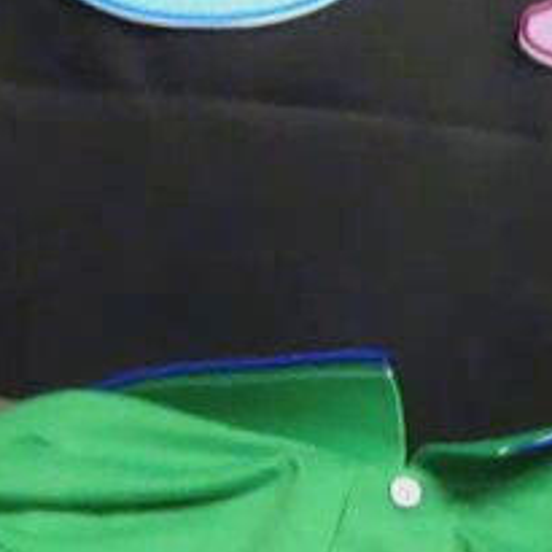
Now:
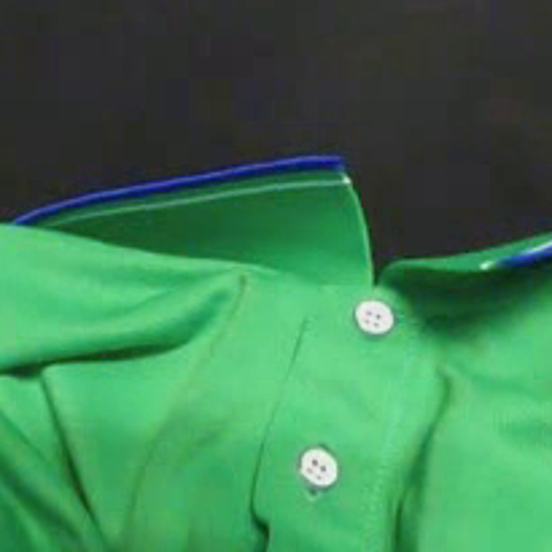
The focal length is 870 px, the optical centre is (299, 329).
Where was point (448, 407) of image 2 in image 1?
out of view
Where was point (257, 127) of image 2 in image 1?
[304, 289]
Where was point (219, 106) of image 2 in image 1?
[271, 266]
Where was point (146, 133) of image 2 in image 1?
[199, 285]
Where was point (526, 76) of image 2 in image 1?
out of view
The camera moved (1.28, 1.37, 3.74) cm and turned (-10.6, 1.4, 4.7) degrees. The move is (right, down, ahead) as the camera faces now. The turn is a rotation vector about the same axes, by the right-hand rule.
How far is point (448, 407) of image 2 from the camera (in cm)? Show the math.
Match in image 1: out of view, so can't triangulate
Estimated depth ≈ 19.0 cm
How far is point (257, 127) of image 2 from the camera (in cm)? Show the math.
Match in image 1: (304, 289)
Lens distortion: too large to triangulate
Estimated depth ≈ 73.2 cm
